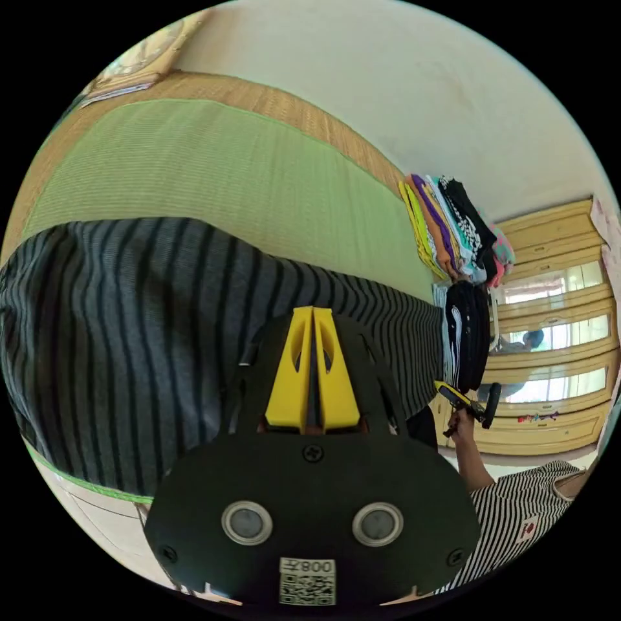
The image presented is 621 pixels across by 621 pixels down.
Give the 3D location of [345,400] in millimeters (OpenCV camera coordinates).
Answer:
(14, 34, 68)

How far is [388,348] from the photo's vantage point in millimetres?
348

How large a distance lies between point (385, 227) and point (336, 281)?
0.350 metres

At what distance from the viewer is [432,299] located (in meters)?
0.617

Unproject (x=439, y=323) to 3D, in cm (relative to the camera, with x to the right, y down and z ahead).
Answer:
(46.9, 2.8, 57.1)

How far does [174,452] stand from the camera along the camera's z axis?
0.397 feet

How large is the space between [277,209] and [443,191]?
67.7 centimetres

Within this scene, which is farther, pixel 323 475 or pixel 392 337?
pixel 392 337

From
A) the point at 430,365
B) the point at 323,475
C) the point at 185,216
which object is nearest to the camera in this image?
the point at 323,475

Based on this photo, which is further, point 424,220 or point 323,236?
point 424,220

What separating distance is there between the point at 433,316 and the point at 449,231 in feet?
1.075

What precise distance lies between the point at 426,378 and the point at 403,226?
52.0 cm

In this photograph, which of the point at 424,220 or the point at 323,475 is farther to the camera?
the point at 424,220

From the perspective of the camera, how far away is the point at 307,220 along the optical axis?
30.9 cm

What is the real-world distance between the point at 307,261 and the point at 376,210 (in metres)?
0.338

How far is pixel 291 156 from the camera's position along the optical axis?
299 millimetres

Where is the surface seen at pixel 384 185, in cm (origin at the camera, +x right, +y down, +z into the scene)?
(26.8, -48.1, 53.5)

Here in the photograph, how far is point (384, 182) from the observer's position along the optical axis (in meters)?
0.541

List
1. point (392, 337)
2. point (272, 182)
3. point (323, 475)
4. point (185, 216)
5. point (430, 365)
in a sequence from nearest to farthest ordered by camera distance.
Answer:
1. point (323, 475)
2. point (185, 216)
3. point (272, 182)
4. point (392, 337)
5. point (430, 365)

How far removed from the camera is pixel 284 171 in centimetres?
28.6

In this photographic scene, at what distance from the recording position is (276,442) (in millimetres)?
49

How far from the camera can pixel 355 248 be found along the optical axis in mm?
379

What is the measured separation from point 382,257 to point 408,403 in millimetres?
374
